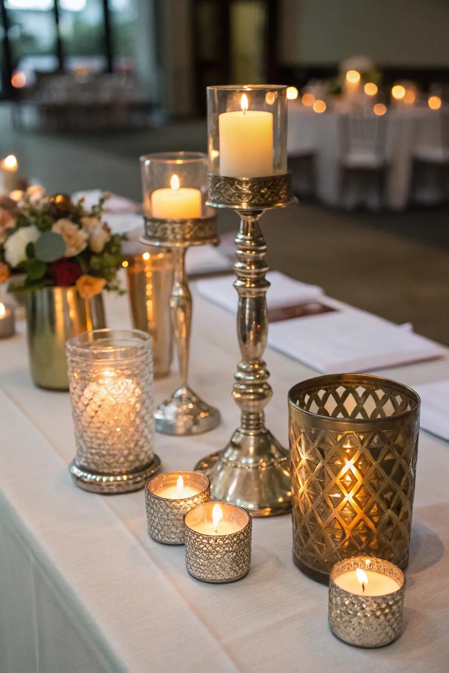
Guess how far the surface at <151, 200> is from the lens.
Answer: 4.8 ft
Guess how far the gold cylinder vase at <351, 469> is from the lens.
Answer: 3.6 ft
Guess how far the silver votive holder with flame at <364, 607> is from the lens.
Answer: 3.4 ft
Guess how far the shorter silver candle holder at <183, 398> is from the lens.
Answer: 4.9 ft
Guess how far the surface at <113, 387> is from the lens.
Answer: 4.3 ft
